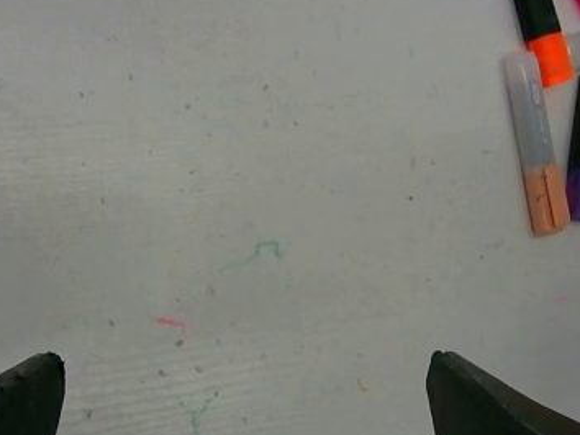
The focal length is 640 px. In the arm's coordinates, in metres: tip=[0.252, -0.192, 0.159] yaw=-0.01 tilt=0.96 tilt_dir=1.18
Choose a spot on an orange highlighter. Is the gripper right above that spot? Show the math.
Orange highlighter: pixel (543, 175)
Where the gripper would land: (103, 316)
Error right in the image: about 0.272 m
Error up in the image: about 0.083 m
Image right, in the arm's axes = (cos(yaw), sin(yaw)) = (cos(-0.01), sin(-0.01)) = (1.000, -0.010)
Image up, in the arm's axes = (-sin(yaw), cos(yaw)) = (0.010, 1.000)
Move = error right * image right + error up * image up = 0.272 * (1.000, -0.010) + 0.083 * (0.010, 1.000) = (0.273, 0.080) m
New position = tip + move = (0.252, -0.192) + (0.273, 0.080) = (0.525, -0.112) m
Length of the move = sqrt(0.273^2 + 0.080^2) = 0.284 m
Lined up (within 0.02 m)? 0.284 >= 0.02, so no
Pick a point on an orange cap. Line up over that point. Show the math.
Orange cap: pixel (549, 46)
Where the gripper would land: (103, 316)
Error right in the image: about 0.277 m
Error up in the image: about 0.167 m
Image right, in the arm's axes = (cos(yaw), sin(yaw)) = (cos(-0.01), sin(-0.01)) = (1.000, -0.010)
Image up, in the arm's axes = (-sin(yaw), cos(yaw)) = (0.010, 1.000)
Move = error right * image right + error up * image up = 0.277 * (1.000, -0.010) + 0.167 * (0.010, 1.000) = (0.279, 0.164) m
New position = tip + move = (0.252, -0.192) + (0.279, 0.164) = (0.531, -0.028) m
Length of the move = sqrt(0.279^2 + 0.164^2) = 0.324 m
Lined up before moving (within 0.02 m)? 0.324 >= 0.02, so no
